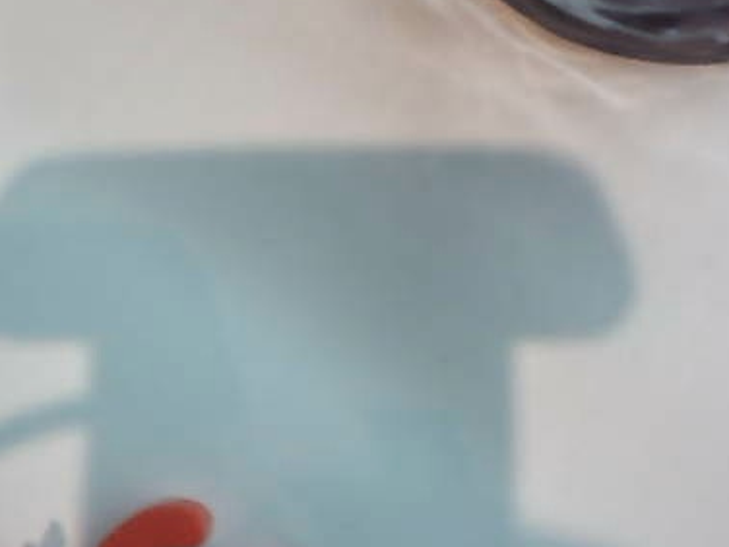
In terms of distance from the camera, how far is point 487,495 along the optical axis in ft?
0.363

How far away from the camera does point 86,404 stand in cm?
11.0

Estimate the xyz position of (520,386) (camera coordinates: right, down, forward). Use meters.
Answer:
(0.019, 0.014, 0.112)

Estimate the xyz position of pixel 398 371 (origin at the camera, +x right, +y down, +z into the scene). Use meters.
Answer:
(0.004, 0.012, 0.112)

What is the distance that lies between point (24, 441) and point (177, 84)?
50mm

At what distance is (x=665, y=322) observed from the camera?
11.4cm

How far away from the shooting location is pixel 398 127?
0.116 meters

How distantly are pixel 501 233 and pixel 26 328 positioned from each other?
0.062 m

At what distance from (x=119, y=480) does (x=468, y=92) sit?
0.067 m

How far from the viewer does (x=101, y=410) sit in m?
0.110

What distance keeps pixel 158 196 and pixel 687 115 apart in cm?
6.9

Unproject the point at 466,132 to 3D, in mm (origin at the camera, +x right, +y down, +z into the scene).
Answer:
(13, -18, 116)

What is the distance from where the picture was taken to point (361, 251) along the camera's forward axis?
0.373 ft

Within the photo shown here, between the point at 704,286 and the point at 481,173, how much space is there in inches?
1.21

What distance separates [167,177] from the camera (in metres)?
0.114

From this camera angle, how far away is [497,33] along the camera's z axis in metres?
0.117

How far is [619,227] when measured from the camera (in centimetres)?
11.5

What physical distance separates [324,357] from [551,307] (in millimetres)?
29
